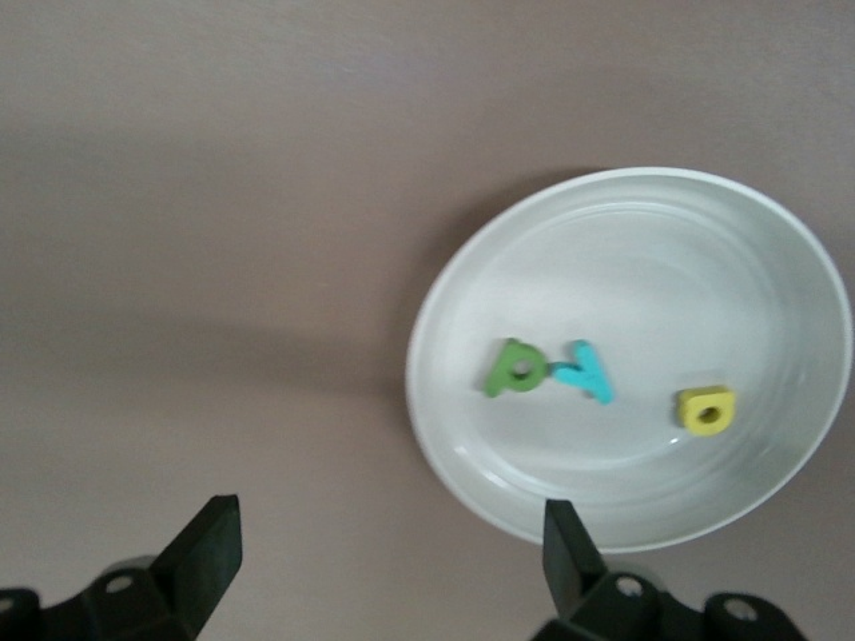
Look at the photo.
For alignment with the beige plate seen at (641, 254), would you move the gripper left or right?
Right
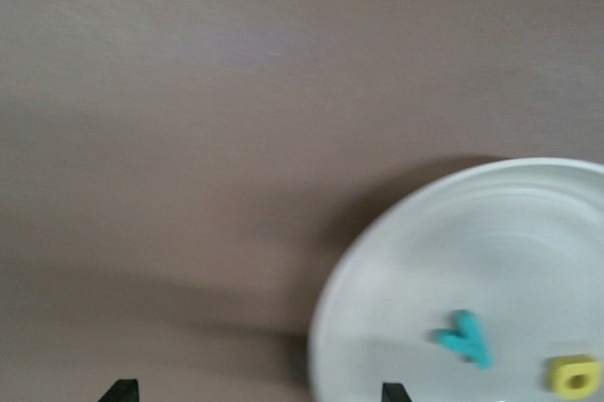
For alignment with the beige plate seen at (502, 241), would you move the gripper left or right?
Right
